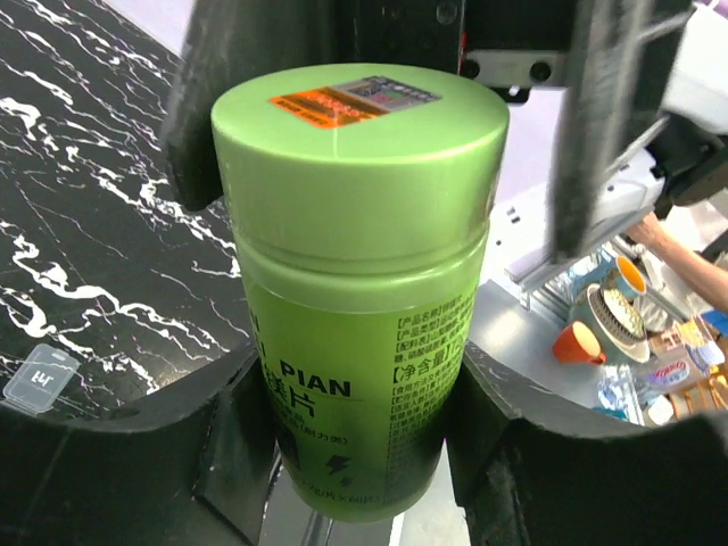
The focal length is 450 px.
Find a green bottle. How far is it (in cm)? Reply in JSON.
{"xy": [360, 167], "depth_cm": 5.9}
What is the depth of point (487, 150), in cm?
6.5
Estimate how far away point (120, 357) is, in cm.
35.5
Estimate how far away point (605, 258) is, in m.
0.860
